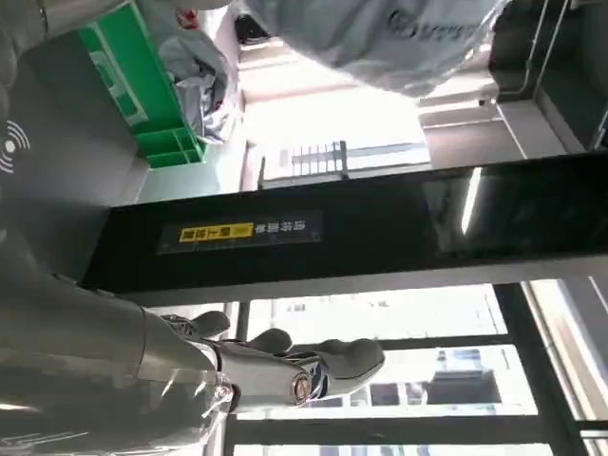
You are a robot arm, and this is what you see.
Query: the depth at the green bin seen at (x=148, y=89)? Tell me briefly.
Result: Roughly 0.633 m.
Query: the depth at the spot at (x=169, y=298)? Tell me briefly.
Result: Roughly 0.472 m.
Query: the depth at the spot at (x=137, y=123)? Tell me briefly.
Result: Roughly 0.673 m.
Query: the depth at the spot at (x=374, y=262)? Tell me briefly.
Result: Roughly 0.444 m.
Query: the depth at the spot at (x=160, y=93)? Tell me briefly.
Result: Roughly 0.636 m.
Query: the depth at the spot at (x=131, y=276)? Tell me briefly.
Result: Roughly 0.482 m.
